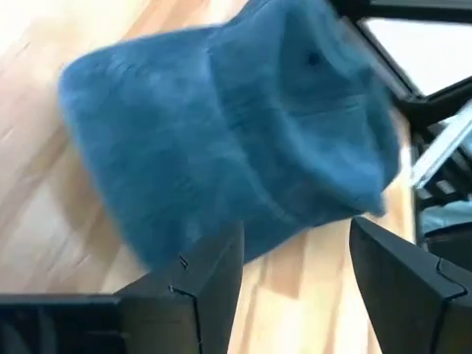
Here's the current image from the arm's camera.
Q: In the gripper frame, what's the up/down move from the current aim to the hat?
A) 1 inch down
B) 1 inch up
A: B
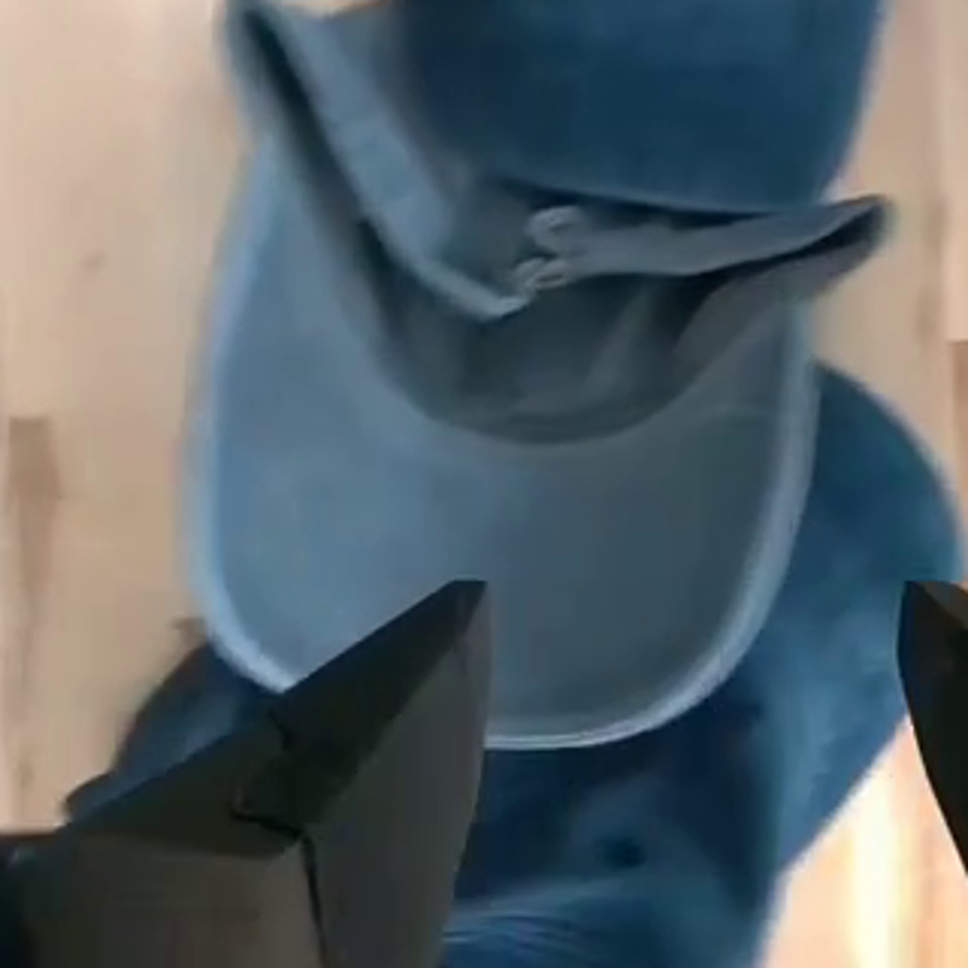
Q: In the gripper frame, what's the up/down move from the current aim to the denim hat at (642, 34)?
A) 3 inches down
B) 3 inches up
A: B
